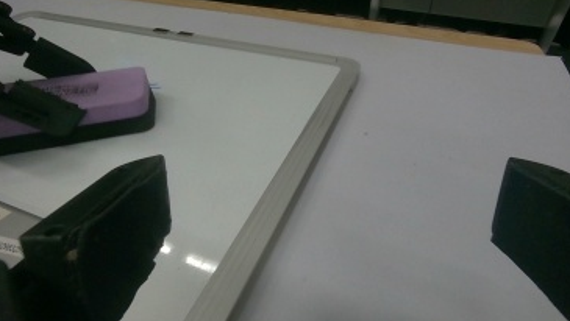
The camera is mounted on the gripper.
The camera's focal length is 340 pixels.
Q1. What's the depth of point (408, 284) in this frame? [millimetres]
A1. 163 millimetres

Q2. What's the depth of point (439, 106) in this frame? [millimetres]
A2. 277 millimetres

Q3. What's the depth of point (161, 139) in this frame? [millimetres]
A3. 245 millimetres

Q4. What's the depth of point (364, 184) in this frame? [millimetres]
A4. 214 millimetres

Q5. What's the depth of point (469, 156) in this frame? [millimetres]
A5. 231 millimetres

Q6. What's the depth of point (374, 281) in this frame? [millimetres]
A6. 165 millimetres

